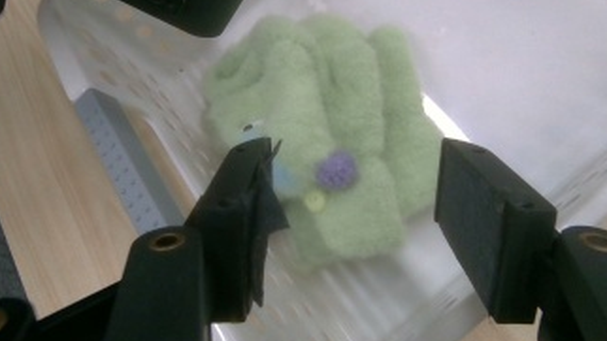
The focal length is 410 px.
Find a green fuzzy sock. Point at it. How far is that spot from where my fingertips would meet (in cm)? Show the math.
Where the fingertips would meet: pixel (350, 165), depth ≈ 11.2 cm
Green fuzzy sock: pixel (411, 155), depth ≈ 17.4 cm
Ahead = object depth − fingertip depth = 17.4 − 11.2 = 6.2 cm
Right of the fingertips ≈ 3.1 cm
Down from the fingertips ≈ 0.0 cm
Straight-line distance = √(ahead² + right² + down²) = √(6.2² + 3.1² + 0.0²) = 6.9 cm
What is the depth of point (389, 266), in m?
0.18
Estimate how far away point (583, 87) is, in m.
0.19
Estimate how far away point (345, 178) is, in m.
0.16
